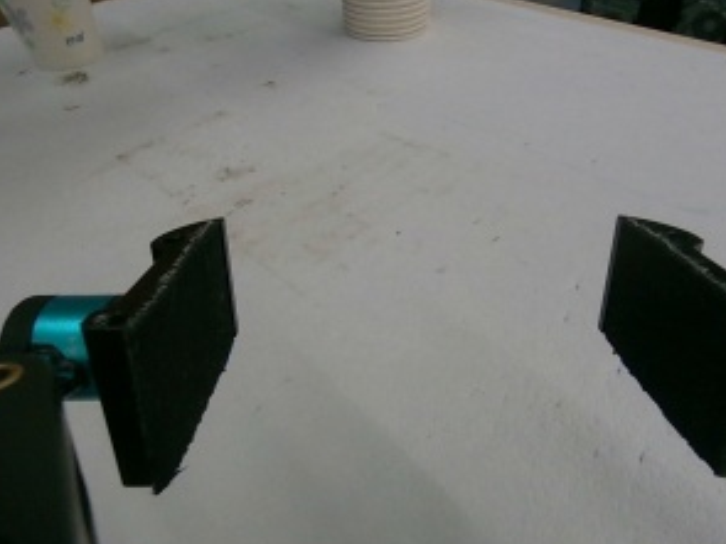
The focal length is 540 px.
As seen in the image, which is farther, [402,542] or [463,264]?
[463,264]

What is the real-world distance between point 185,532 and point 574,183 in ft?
0.753

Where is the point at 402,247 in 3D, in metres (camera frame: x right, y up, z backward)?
(0.018, 0.011, -0.241)

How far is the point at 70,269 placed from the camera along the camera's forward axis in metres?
0.245

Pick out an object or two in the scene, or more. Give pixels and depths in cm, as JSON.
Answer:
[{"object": "single cup", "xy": [40, 23], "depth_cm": 39.8}]

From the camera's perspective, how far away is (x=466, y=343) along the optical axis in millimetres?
198

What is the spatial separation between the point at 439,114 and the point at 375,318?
17.3cm

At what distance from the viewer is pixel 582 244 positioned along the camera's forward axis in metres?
0.233

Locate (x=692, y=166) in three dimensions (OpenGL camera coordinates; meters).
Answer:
(0.171, 0.055, -0.272)

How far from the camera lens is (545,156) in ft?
0.944

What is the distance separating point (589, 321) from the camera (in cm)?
20.1

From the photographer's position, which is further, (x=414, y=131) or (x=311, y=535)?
(x=414, y=131)

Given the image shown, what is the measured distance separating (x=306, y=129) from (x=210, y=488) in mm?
225

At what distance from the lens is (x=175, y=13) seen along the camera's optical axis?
509mm

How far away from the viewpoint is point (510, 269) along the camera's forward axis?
0.225 m

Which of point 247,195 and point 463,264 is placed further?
point 247,195

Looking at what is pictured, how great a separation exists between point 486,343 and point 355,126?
7.05 inches

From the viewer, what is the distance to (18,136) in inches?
13.55
